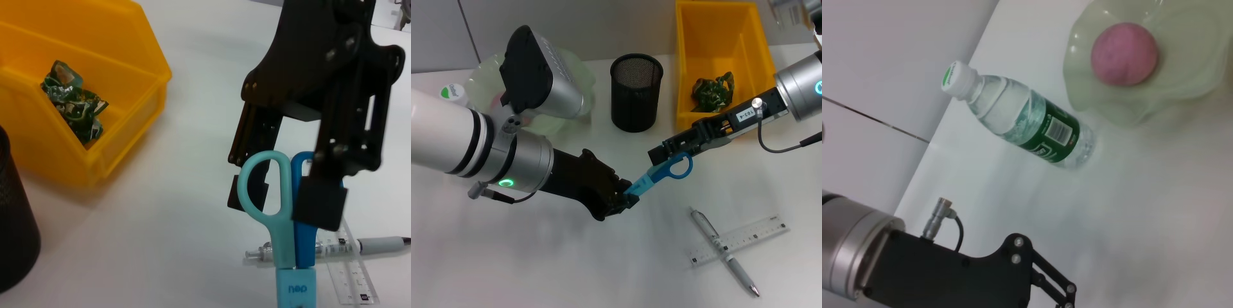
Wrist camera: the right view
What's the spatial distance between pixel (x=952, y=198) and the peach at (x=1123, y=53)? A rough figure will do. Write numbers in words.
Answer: thirty-seven centimetres
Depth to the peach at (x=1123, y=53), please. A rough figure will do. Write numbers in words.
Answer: thirty-eight centimetres
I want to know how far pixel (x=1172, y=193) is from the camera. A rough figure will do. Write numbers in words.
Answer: thirty-four centimetres
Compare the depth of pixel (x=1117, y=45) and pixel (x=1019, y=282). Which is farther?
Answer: pixel (x=1117, y=45)
